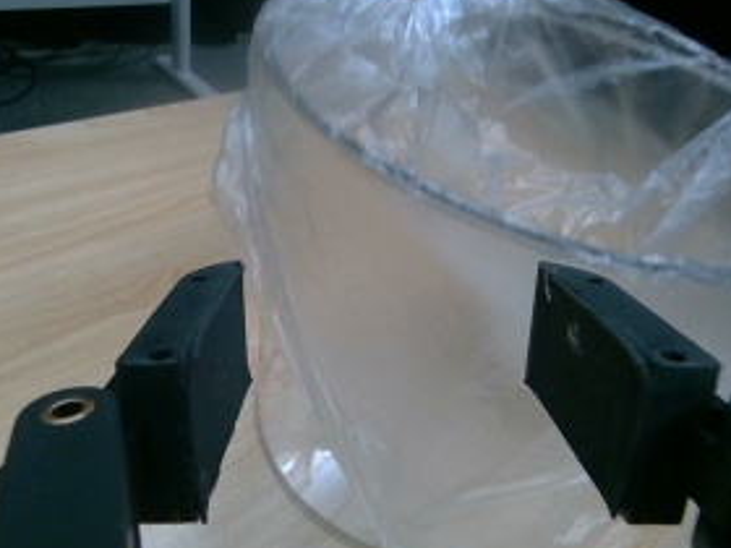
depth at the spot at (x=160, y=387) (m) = 0.069
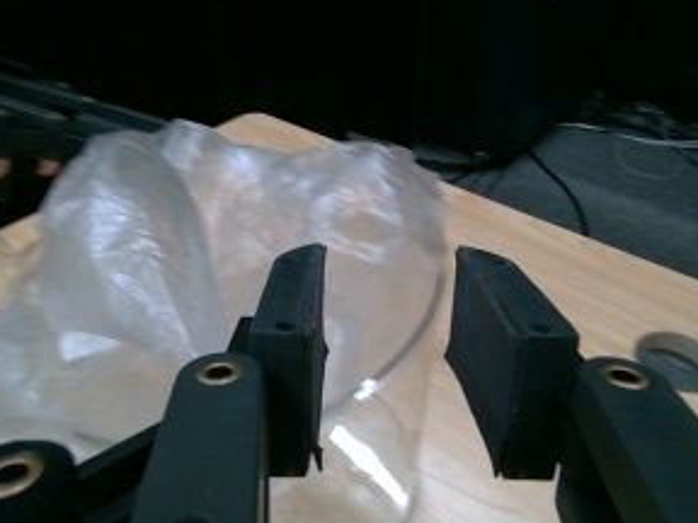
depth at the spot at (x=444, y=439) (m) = 0.311
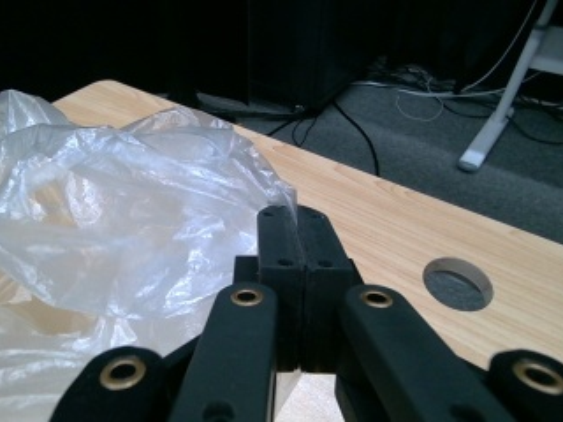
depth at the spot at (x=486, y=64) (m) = 1.669
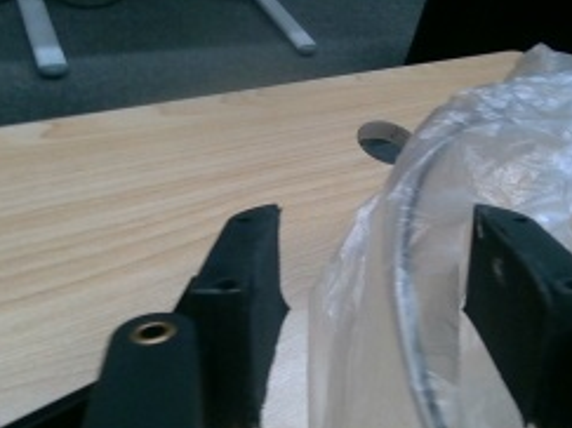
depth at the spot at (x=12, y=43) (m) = 1.420
